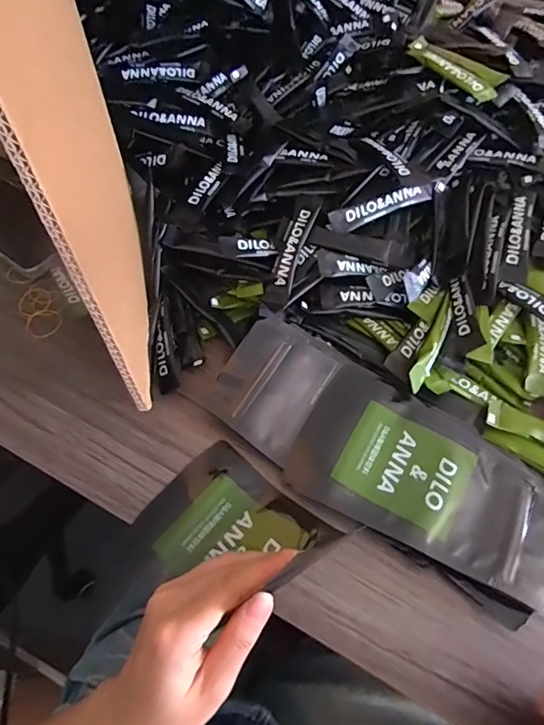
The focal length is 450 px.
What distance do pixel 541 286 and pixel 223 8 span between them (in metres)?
0.509

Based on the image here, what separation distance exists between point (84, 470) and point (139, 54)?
1.580 ft

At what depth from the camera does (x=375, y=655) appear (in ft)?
1.030

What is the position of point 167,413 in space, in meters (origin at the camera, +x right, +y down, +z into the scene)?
(-0.094, 0.045, 0.406)

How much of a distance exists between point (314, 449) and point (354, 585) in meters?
0.105

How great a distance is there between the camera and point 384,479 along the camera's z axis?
0.359 metres

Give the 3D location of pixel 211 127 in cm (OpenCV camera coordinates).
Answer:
(-6.9, -26.9, 52.1)

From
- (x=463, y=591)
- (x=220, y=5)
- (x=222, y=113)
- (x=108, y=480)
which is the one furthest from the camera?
(x=220, y=5)

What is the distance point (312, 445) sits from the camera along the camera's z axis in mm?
383

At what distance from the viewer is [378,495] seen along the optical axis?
1.155 ft

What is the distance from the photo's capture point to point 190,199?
421mm

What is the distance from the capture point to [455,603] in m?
0.326

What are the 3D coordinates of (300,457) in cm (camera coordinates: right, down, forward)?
(2.3, 7.8, 37.4)

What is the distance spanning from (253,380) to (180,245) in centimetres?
15.0

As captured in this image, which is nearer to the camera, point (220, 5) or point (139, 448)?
point (139, 448)

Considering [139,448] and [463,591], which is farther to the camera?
[139,448]

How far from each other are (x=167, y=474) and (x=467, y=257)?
0.337m

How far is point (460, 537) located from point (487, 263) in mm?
252

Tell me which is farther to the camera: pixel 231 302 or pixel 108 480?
pixel 231 302

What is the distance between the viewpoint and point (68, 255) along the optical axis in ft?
0.756

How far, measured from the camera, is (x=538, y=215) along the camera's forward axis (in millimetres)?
447

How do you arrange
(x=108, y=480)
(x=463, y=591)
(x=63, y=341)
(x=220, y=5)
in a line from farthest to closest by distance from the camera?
(x=220, y=5)
(x=63, y=341)
(x=108, y=480)
(x=463, y=591)

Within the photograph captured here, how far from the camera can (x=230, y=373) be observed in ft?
1.336
